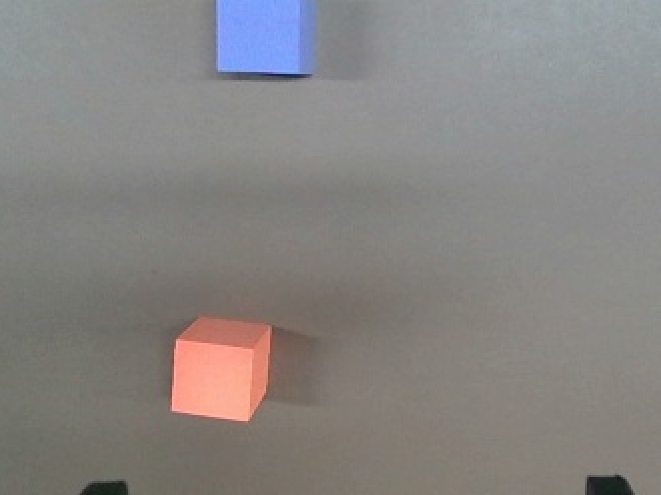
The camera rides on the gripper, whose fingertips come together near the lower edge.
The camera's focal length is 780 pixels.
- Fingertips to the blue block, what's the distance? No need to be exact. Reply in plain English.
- 44 centimeters in a straight line.
